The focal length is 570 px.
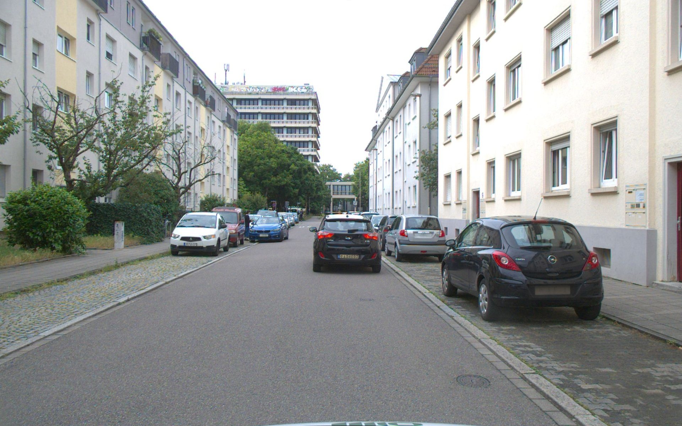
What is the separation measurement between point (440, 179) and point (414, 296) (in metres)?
21.9

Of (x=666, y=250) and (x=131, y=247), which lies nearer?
(x=666, y=250)

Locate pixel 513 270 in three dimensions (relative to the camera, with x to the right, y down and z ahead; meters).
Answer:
(2.32, 0.81, 7.95)

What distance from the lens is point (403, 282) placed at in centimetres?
1317

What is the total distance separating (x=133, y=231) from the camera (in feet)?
81.7

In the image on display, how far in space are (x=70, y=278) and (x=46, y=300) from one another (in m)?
2.85

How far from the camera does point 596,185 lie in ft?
43.8

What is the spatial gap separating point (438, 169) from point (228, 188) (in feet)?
159

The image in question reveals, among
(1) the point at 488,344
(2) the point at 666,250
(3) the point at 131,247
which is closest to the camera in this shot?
(1) the point at 488,344

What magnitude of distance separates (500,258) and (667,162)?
16.1 feet

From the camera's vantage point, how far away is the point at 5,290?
36.1 ft

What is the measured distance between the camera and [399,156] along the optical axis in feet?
165

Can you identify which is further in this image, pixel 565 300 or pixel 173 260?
pixel 173 260

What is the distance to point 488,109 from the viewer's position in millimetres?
22943

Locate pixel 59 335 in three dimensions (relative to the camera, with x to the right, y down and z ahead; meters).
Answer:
(-3.81, 1.60, 7.62)

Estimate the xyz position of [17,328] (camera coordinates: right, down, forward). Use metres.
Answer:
(-4.55, 1.57, 7.93)

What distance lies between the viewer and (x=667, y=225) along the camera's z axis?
35.3 feet

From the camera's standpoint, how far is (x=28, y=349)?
6.85 meters

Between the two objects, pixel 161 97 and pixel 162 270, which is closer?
pixel 162 270

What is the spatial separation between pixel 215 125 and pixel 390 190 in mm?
24615

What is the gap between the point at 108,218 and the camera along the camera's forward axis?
2488 cm

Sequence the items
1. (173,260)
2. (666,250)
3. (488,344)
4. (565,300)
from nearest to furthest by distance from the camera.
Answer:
(488,344) < (565,300) < (666,250) < (173,260)

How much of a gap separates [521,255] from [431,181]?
27733 millimetres
